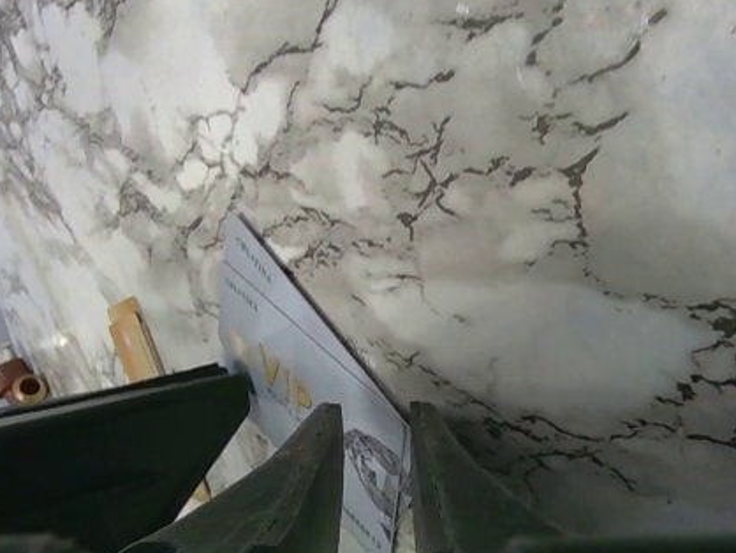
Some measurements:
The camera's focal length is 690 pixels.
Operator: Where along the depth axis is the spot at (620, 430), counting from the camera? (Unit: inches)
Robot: 4.2 in
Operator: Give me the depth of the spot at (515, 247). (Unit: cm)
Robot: 11.5 cm
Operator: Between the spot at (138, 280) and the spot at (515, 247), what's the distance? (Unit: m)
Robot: 0.210 m
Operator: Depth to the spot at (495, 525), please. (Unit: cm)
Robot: 7.7 cm
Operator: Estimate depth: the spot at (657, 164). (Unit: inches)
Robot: 3.5 in
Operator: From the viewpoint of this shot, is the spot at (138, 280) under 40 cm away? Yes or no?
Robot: Yes
